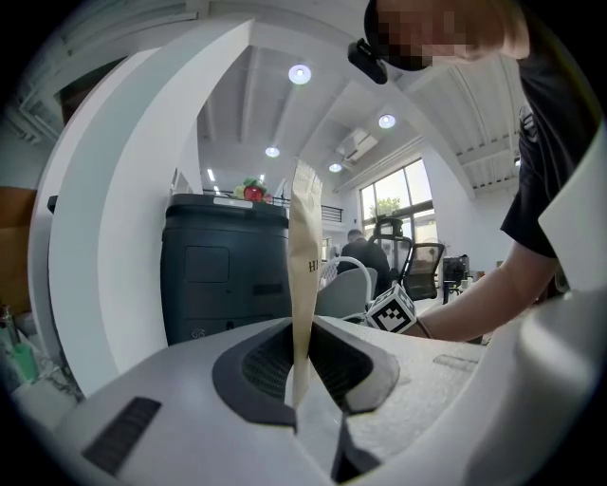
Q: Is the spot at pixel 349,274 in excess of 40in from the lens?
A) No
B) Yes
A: A) No
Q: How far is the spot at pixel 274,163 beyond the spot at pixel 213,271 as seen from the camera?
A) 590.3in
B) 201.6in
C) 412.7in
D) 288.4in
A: B) 201.6in
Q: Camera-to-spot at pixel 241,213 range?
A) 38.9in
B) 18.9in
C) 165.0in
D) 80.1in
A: B) 18.9in
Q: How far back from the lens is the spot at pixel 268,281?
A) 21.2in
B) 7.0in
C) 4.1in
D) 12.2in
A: A) 21.2in
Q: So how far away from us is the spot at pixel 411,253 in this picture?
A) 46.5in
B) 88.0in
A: A) 46.5in
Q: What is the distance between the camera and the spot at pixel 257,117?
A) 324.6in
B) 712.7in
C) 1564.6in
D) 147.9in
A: D) 147.9in
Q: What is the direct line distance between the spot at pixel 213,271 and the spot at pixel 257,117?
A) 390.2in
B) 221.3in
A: B) 221.3in
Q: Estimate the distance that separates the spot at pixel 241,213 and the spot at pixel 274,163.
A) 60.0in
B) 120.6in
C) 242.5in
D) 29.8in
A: C) 242.5in
